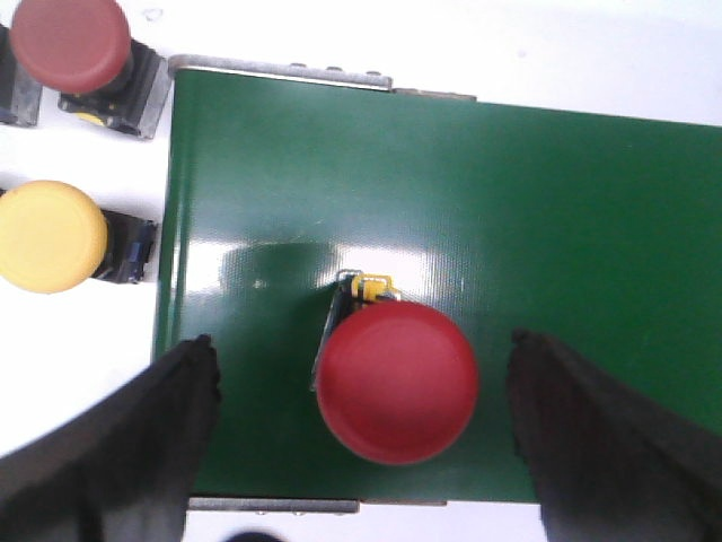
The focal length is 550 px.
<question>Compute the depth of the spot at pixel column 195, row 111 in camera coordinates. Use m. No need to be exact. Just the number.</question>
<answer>0.20</answer>
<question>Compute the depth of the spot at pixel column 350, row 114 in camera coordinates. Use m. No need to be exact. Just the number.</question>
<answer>0.20</answer>
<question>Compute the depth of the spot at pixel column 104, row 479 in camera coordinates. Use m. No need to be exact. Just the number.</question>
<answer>0.07</answer>
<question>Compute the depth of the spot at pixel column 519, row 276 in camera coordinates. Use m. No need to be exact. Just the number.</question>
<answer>0.21</answer>
